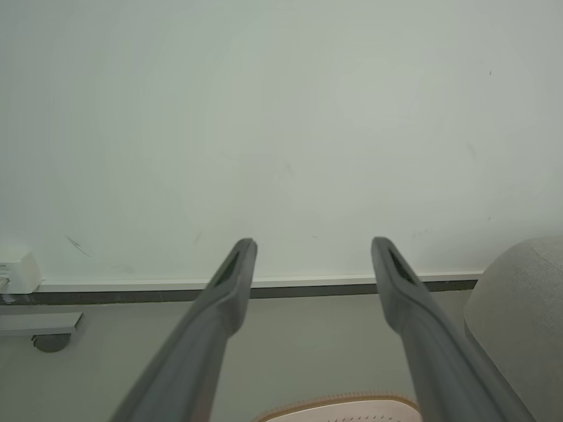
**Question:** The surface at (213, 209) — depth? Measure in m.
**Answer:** Approximately 0.662m.

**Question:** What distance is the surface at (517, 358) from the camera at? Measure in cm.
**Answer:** Approximately 44.7cm.

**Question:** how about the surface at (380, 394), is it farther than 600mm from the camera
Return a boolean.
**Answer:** False

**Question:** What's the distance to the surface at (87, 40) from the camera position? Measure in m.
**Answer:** Approximately 0.507m.

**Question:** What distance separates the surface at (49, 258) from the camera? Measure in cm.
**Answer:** Approximately 68.9cm.

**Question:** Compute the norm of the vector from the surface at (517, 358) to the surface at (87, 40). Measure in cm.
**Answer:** Approximately 92.7cm.

